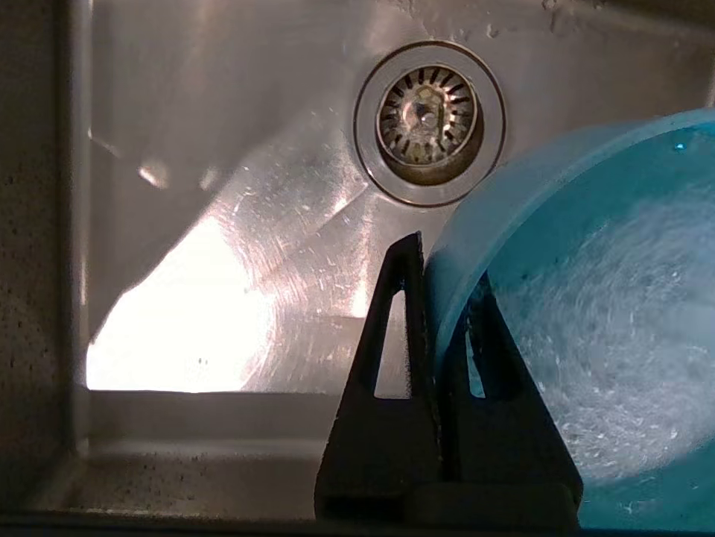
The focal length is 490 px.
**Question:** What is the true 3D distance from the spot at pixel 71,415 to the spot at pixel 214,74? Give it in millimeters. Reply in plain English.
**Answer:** The spot at pixel 71,415 and the spot at pixel 214,74 are 258 millimeters apart.

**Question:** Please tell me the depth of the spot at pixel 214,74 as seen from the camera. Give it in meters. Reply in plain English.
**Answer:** From the lens, the spot at pixel 214,74 is about 0.306 meters away.

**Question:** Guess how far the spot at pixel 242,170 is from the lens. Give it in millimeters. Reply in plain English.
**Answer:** The spot at pixel 242,170 has a depth from the camera of 323 millimeters.

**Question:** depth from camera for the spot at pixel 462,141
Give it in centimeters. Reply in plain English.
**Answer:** The distance from the camera to the spot at pixel 462,141 is 33.9 centimeters.

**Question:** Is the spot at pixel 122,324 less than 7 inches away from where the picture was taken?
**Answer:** no

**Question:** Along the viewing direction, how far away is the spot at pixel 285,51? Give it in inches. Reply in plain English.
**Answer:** The distance between the lens and the spot at pixel 285,51 is 12.1 inches.

